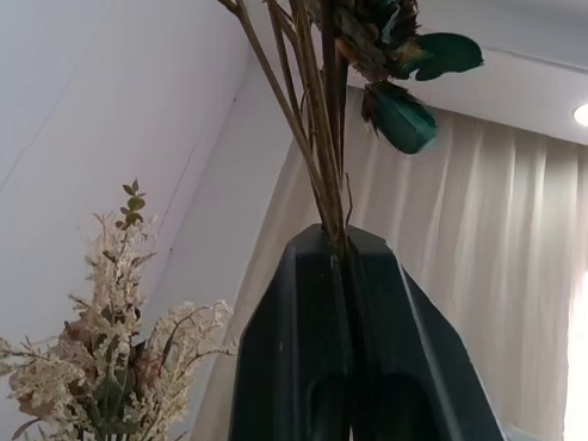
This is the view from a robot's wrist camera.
far object the point at (97, 422) vs the point at (314, 273): The point at (97, 422)
extra depth of the point at (187, 365) over the point at (311, 250): 221 millimetres
the point at (43, 118) distance from lens: 886 millimetres
the point at (308, 281) depth (from camera): 75 millimetres
depth of the point at (88, 35): 932 millimetres
